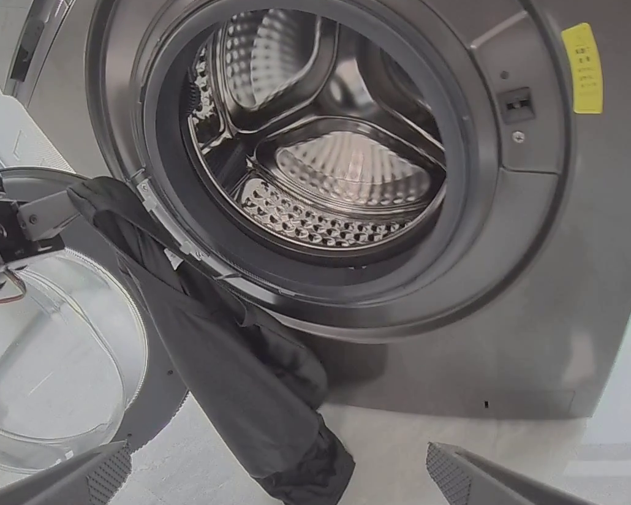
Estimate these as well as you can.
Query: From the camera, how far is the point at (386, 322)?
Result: 37.5 centimetres
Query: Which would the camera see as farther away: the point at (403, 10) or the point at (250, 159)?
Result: the point at (250, 159)
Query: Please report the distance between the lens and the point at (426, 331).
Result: 35.2 centimetres
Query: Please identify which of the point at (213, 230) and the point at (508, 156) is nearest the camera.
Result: the point at (508, 156)
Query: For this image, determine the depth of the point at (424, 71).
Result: 19.1 centimetres
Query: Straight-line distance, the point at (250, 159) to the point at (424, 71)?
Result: 48.0 centimetres
